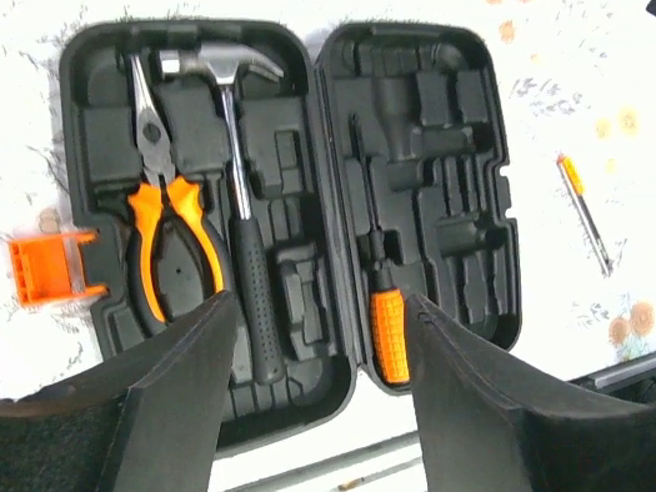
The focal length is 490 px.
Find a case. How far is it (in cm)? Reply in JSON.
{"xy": [415, 84], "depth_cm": 34.9}
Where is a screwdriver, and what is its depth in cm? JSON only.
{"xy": [386, 307], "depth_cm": 33.0}
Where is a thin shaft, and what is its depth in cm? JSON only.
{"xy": [236, 159], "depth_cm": 29.3}
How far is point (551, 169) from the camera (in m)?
0.441
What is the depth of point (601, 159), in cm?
47.0
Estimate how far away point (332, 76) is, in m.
0.333
